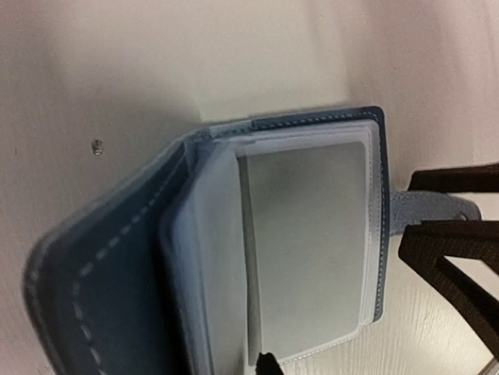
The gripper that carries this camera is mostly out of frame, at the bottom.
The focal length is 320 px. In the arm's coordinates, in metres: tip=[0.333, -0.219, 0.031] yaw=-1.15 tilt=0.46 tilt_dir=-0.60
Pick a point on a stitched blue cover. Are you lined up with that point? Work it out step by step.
Stitched blue cover: pixel (136, 357)
Going straight down, the gripper lands at: (199, 328)
Error right in the image ≈ -0.028 m
Error up in the image ≈ 0.035 m (as if seen from straight overhead; perspective puts the point's pixel below the landing spot)
Image right, in the arm's axes = (cos(yaw), sin(yaw)) = (cos(-1.15), sin(-1.15)) = (0.408, -0.913)
Image up, in the arm's axes = (-sin(yaw), cos(yaw)) = (0.913, 0.408)
Move = error right × image right + error up × image up = -0.028 × (0.408, -0.913) + 0.035 × (0.913, 0.408) = (0.021, 0.040) m
Target = tip + move = (0.333, -0.219) + (0.021, 0.040) = (0.354, -0.179) m
Distance to move = √(0.021² + 0.040²) = 0.045 m
Lined up (within 0.02 m)? 0.045 ≥ 0.02, so no
